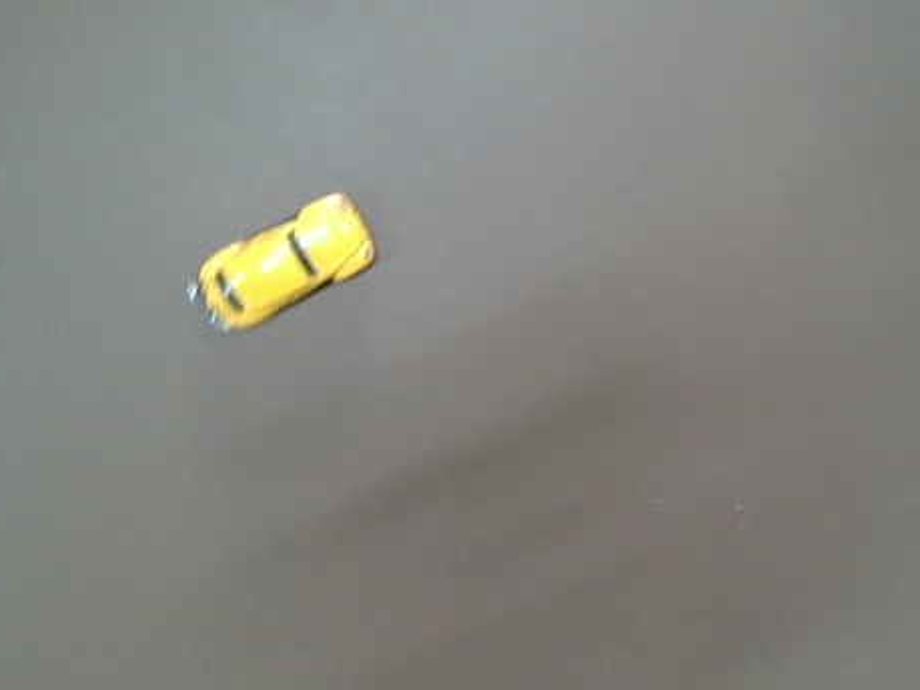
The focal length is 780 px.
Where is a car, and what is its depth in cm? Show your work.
Pixel: (283, 261)
Endpoints: (205, 304), (365, 222)
Span in the image = √((365 - 205)² + (304 - 222)²) = 180 px
True span ≈ 11.2 cm
Depth = focal length · true span / span in the image = 780 · 11.2 / 180 = 48.5 cm
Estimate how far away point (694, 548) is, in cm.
58.3
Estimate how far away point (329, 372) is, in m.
0.512
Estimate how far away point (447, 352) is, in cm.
51.8
